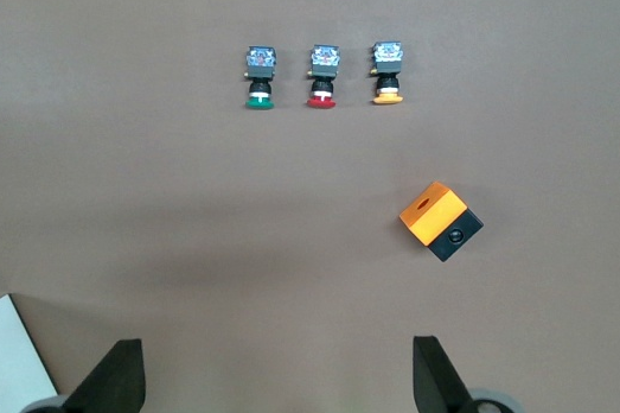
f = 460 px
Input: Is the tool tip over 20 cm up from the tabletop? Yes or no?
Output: Yes
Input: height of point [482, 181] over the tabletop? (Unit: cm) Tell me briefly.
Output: Its height is 0.0 cm.
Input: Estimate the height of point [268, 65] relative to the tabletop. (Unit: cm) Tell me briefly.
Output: It's 3.0 cm up.
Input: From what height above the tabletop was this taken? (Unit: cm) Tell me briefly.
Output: It's 64.4 cm up.
